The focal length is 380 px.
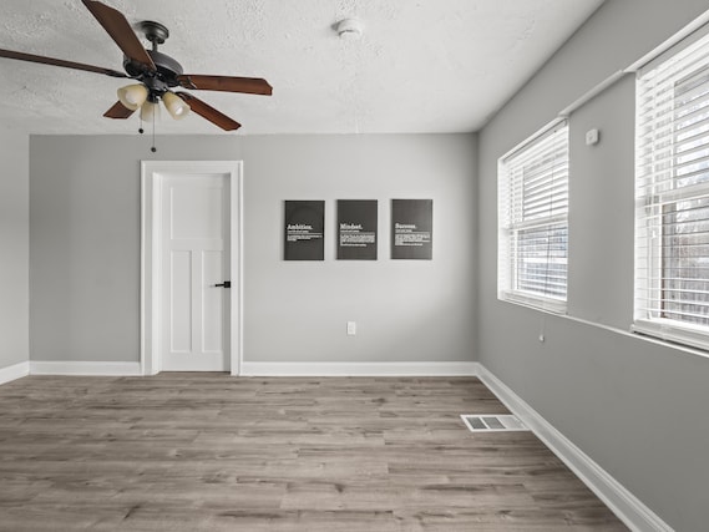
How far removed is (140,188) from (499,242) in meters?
3.57

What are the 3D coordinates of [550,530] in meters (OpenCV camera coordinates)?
(0.89, 1.20, 1.73)

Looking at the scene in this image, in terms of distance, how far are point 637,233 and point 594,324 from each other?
1.77 ft

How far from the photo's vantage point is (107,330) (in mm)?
3945

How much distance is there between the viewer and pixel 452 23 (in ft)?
6.83

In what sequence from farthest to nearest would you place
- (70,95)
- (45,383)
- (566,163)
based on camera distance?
(45,383), (70,95), (566,163)

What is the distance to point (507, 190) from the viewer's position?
335 centimetres

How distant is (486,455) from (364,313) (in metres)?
1.86

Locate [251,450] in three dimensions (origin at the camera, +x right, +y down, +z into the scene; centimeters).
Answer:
(-66, 117, 243)

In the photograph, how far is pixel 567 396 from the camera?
7.50ft

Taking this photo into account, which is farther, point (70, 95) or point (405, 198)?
point (405, 198)

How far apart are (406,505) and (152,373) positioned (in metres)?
3.10

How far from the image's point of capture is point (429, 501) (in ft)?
6.32

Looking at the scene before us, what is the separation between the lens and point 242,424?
2.81 metres

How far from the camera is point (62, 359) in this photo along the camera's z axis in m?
3.95

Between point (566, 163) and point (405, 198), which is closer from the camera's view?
point (566, 163)

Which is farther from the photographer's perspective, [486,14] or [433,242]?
[433,242]

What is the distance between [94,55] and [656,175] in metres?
3.16

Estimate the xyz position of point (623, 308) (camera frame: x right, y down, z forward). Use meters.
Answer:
(1.30, 0.20, 1.84)

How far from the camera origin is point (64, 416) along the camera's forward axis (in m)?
2.93

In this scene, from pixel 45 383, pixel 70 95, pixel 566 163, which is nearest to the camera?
pixel 566 163

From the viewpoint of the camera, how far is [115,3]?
1889mm

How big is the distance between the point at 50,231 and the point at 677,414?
5.11 m
